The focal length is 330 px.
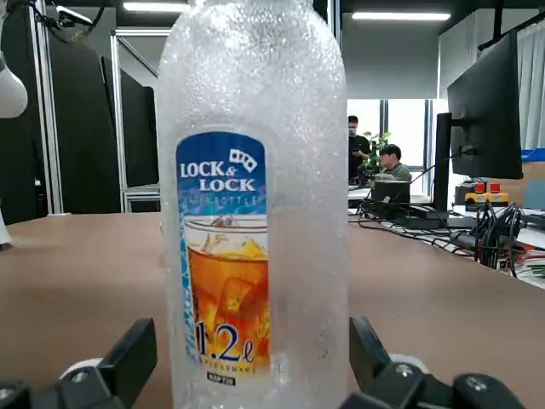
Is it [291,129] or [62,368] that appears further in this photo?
[62,368]

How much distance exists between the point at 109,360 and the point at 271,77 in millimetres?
113

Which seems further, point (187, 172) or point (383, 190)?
point (383, 190)

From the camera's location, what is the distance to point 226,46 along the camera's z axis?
0.397 feet

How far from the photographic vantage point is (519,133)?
69.5 centimetres

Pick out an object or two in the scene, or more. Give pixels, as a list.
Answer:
- clear bottle (306, 290)

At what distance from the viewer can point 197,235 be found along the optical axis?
0.416ft

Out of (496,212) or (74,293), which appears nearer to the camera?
(74,293)

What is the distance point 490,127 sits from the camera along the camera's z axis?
0.795 metres

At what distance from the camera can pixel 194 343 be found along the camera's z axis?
13.4 cm

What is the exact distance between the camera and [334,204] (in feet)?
0.457

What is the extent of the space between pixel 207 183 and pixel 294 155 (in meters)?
0.034

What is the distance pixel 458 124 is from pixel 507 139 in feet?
0.809

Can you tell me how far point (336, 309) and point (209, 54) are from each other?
4.63 inches

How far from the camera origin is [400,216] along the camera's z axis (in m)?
0.988

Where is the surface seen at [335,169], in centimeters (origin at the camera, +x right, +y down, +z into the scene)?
(2.6, -1.5, 13.9)

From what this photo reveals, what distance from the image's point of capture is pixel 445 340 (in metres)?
0.310

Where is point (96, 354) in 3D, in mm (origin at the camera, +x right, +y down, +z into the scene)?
(-159, 133, 294)
